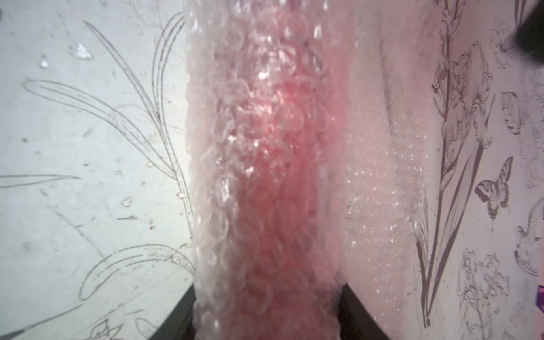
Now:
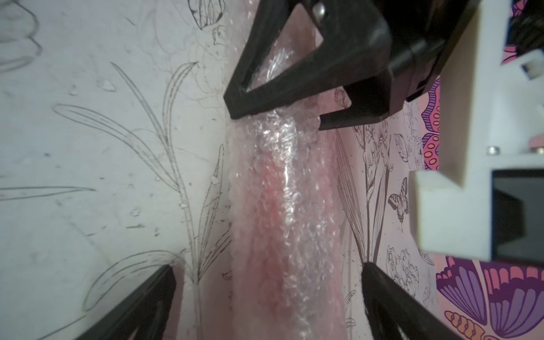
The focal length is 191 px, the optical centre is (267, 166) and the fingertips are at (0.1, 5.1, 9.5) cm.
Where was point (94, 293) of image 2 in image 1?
[89, 283]
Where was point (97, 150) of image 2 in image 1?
[78, 133]
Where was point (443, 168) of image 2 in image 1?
out of view
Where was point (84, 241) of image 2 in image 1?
[74, 232]
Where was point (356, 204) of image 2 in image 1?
[422, 195]
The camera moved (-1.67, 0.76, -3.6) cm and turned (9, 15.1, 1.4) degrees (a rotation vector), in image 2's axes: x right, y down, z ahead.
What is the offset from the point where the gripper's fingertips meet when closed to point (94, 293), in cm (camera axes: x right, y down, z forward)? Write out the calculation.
In image 1: (89, 283)
Lens distortion: small
With the camera's turn undone = (89, 283) rotated by (-9, -15.1, -1.4) degrees = (-83, 403)
Parallax in x = -83 - 94 = -177 px
Pixels from centre = -83 - 267 = -350 px
Depth = (focal length * move right - pixels from centre * move ahead) / parallax = (191 * (-1.67) - (-350) * (-3.6)) / (-177) = (-318.97 - 1260) / (-177) = -1578.97 / (-177) = 8.9 cm
Right of the camera ≈ -8.1 cm
Down from the camera ≈ 5.5 cm
Offset = (right, down, depth) - fingertips = (-8.1, 5.5, 8.9) - (0.1, 5.1, 9.5) = (-8.2, 0.4, -0.6) cm
Is that point where the fingertips would close? no
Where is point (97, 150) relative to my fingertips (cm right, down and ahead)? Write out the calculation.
In image 1: (78, 133)
Lens distortion: small
With the camera's turn undone = (78, 133) rotated by (-9, -15.1, -1.4) degrees = (-56, 164)
Parallax in x = -56 - 97 = -153 px
Pixels from centre = -56 - 267 = -323 px
Depth = (focal length * move right - pixels from centre * move ahead) / parallax = (191 * (-1.67) - (-323) * (-3.6)) / (-153) = (-318.97 - 1162.8) / (-153) = -1481.77 / (-153) = 9.7 cm
Right of the camera = (x - centre x) * depth / focal length = (97 - 267) * 9.7 / 191 = -8.6 cm
Down from the camera = (y - centre y) * depth / focal length = (150 - 166) * 9.7 / 191 = -0.8 cm
Offset = (right, down, depth) - fingertips = (-8.6, -0.8, 9.7) - (0.1, 5.1, 9.5) = (-8.7, -5.9, 0.2) cm
Is that point where the fingertips would close? no
